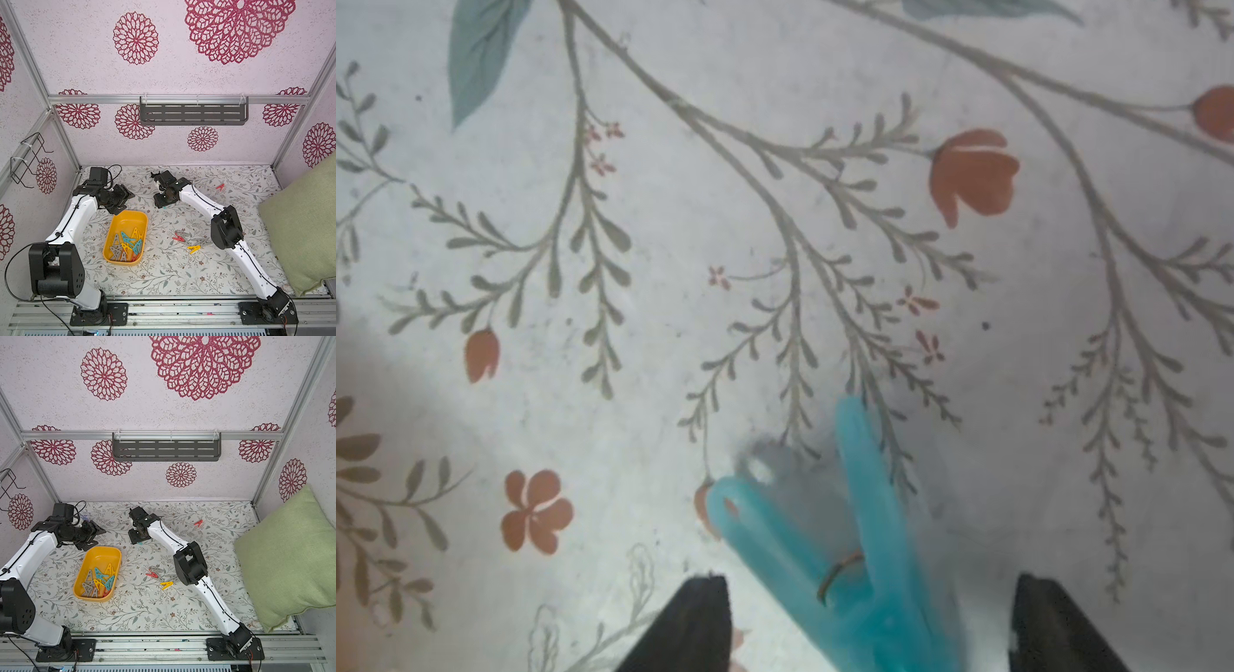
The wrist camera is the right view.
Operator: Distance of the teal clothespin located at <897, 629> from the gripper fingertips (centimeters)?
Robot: 0.8 centimeters, roughly.
